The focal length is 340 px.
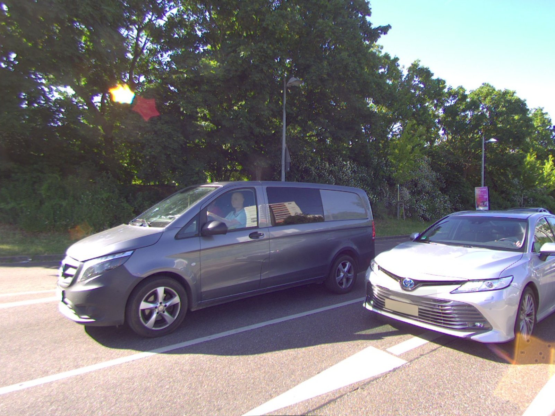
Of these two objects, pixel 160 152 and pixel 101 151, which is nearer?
pixel 160 152

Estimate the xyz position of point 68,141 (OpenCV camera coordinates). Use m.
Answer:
(-9.31, -2.87, 15.68)

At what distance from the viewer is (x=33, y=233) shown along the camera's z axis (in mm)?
11517

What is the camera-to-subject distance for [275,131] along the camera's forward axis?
667 inches

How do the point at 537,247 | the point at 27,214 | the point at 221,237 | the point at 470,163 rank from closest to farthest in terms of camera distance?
the point at 221,237, the point at 537,247, the point at 27,214, the point at 470,163

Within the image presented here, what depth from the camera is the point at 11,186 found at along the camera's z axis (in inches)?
476

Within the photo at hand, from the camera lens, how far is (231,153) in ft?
54.4

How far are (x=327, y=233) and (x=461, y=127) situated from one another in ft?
87.8

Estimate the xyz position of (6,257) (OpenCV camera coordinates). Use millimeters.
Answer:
(-6918, 1230, 9085)

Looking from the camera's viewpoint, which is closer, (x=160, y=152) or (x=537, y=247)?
(x=537, y=247)

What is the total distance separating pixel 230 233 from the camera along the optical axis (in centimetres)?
455

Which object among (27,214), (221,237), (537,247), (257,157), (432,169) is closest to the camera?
(221,237)

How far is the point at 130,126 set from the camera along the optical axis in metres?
11.6

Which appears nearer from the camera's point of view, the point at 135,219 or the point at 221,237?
the point at 221,237

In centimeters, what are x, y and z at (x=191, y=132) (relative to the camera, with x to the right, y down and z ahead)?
(-322, -274, 1306)

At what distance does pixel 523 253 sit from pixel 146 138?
11068 mm

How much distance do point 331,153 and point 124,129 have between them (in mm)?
13776

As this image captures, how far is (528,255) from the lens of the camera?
3.93 metres

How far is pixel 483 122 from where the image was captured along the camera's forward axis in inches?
1265

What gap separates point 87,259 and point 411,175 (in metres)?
20.8

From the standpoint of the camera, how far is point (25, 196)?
12.3m

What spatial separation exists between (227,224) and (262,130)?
9172 mm

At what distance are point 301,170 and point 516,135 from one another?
19046 mm
